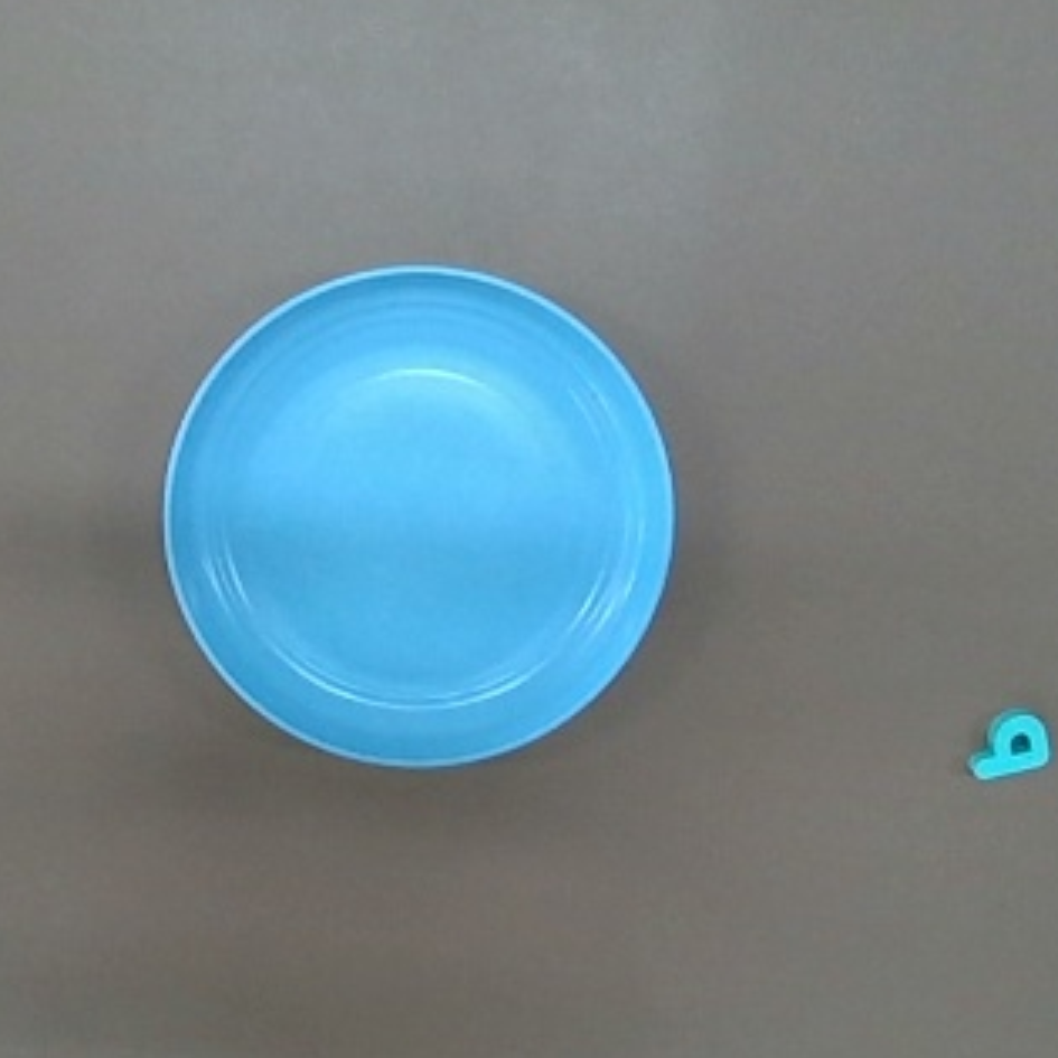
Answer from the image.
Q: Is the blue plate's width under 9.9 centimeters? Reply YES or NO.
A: NO
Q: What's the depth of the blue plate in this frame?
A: ~52.1 centimeters
